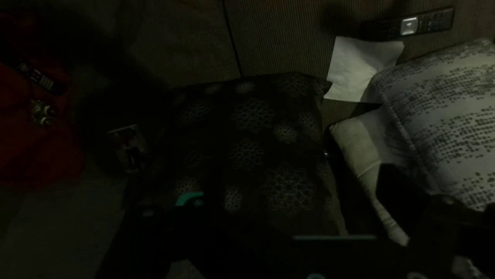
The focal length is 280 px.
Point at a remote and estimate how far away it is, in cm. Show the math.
Position in the image: (429, 21)
Endpoints: (406, 16), (409, 35)
Size in pixels = √((409 − 406)² + (35 − 16)²) = 19 px
Real size ≈ 4.3 cm
Distance from the camera = focal length × real size / size in pixels = 280 × 4.3 / 19 = 63.4 cm
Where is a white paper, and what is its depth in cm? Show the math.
Position in the image: (356, 69)
Endpoints: (361, 102), (368, 41)
Size in pixels = √((368 − 361)² + (102 − 41)²) = 61 px
Real size ≈ 15.1 cm
Distance from the camera = focal length × real size / size in pixels = 280 × 15.1 / 61 = 69.3 cm
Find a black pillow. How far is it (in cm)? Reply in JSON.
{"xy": [251, 147], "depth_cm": 56.7}
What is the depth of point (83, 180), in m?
0.98
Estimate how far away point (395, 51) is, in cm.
67.8
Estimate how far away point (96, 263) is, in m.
0.83
